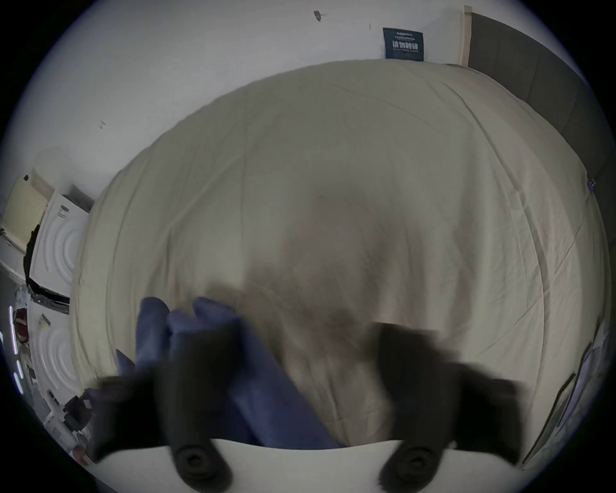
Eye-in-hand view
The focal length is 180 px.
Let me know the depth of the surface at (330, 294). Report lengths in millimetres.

122 millimetres

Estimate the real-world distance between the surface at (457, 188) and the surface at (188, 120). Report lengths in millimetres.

675 millimetres

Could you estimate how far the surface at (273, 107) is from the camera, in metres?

0.257 metres

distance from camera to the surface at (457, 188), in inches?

5.0 inches

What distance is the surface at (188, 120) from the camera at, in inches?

15.7 inches

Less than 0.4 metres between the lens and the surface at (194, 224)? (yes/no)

yes

